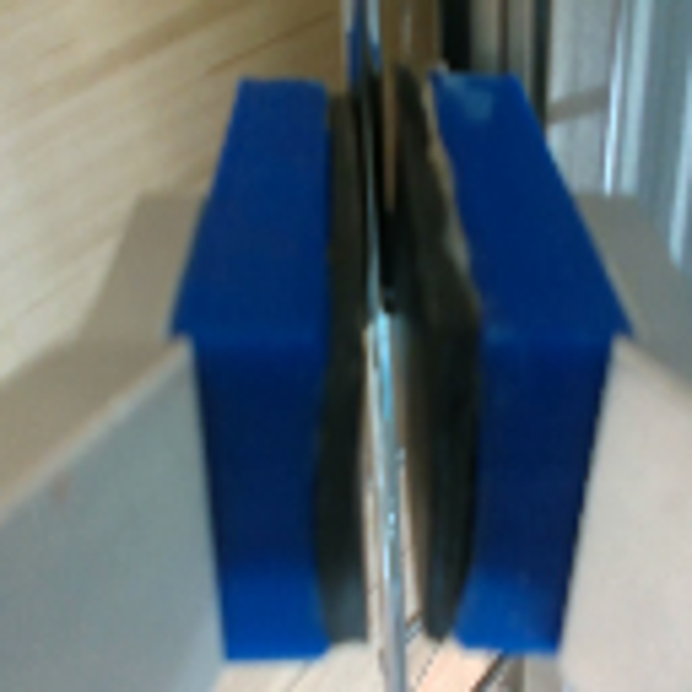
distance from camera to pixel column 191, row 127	16.9 centimetres
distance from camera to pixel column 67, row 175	15.1 centimetres
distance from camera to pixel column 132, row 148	16.0 centimetres
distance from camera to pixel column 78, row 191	15.3 centimetres
